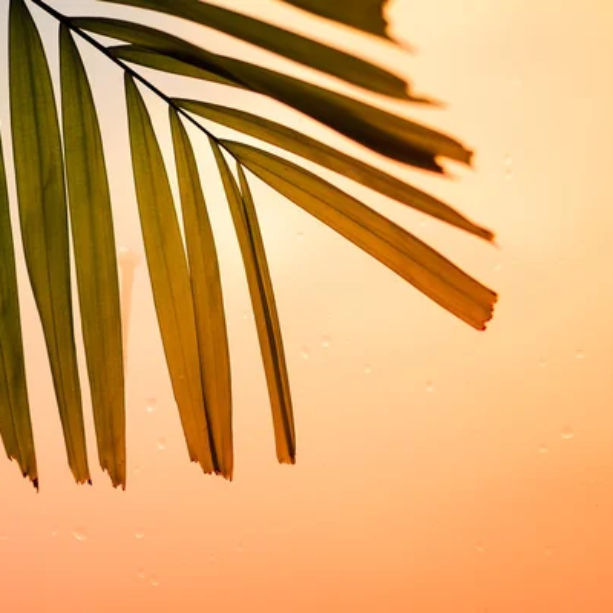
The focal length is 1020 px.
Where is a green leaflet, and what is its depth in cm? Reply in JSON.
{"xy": [92, 259], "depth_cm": 63.9}
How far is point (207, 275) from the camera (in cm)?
67.4
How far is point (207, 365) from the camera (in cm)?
67.3
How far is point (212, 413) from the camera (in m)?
0.67
